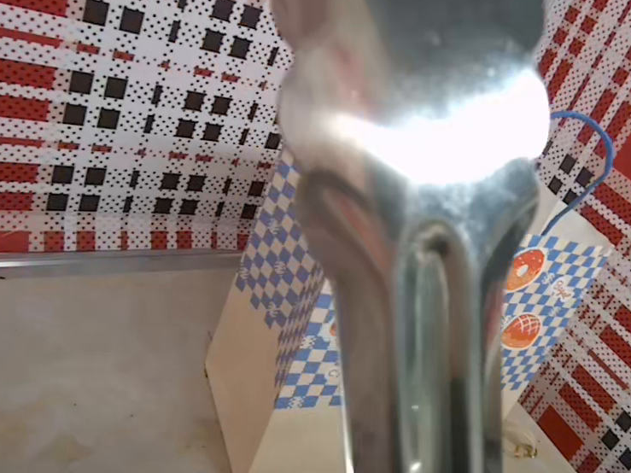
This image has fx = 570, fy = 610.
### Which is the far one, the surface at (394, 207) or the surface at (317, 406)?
The surface at (317, 406)

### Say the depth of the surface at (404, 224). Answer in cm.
7.3 cm

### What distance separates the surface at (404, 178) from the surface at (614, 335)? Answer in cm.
72.0 cm

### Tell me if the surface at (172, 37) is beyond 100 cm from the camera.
No

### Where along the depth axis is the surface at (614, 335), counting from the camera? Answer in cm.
67.6 cm

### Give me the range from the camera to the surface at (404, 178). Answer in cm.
7.3 cm

